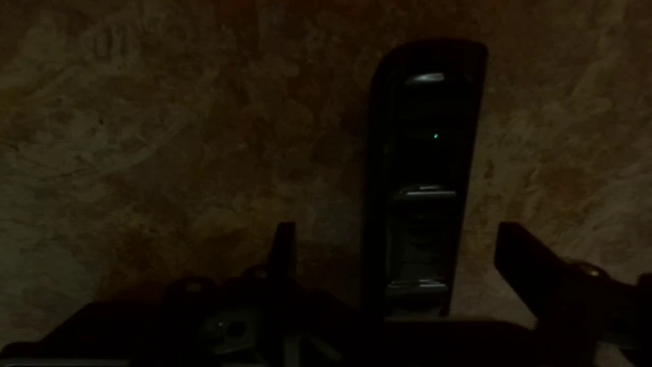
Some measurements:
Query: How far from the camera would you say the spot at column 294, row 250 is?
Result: 5.7 in
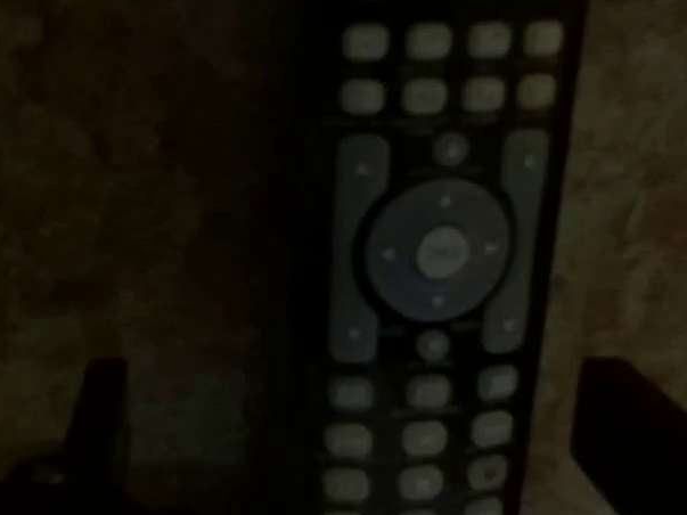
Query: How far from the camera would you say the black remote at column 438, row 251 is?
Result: 5.4 in
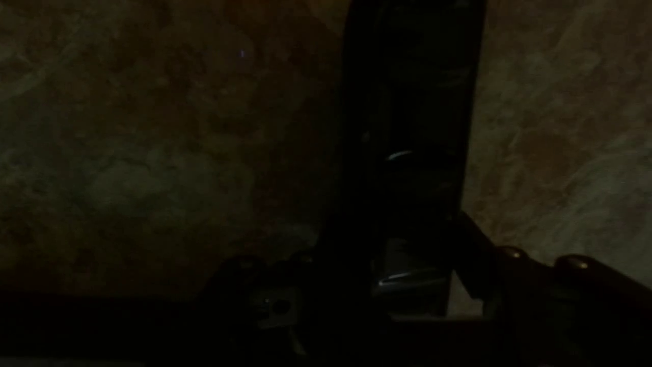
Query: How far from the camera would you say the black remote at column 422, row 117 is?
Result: 5.0 in
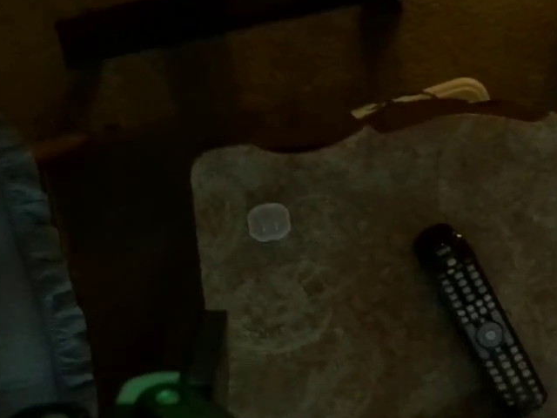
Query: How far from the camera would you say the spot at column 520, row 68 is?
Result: 47.9 in
